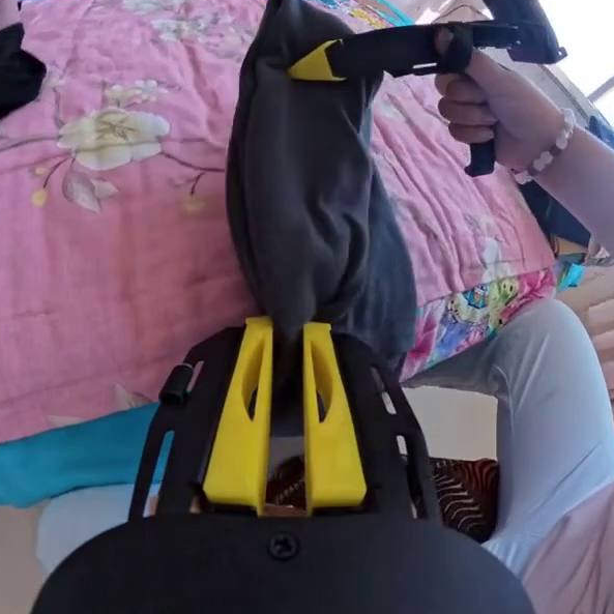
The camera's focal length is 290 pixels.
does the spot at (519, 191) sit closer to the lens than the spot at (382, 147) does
No
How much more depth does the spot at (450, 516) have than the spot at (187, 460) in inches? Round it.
~8 inches
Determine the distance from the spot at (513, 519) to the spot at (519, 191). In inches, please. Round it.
~25 inches
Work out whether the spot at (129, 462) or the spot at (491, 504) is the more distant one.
The spot at (491, 504)
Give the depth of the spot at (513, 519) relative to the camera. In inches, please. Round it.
~9 inches
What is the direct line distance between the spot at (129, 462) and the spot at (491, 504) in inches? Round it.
~17 inches
